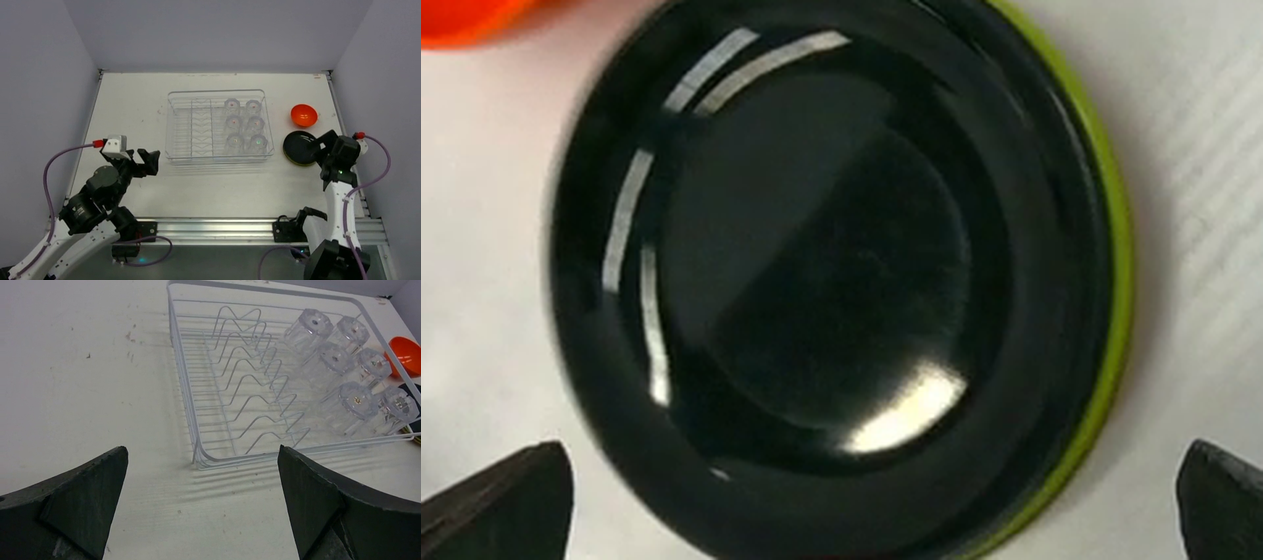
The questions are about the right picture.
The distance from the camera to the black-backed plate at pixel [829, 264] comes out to 25 centimetres.
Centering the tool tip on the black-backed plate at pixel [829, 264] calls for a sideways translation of 1 centimetre to the left.
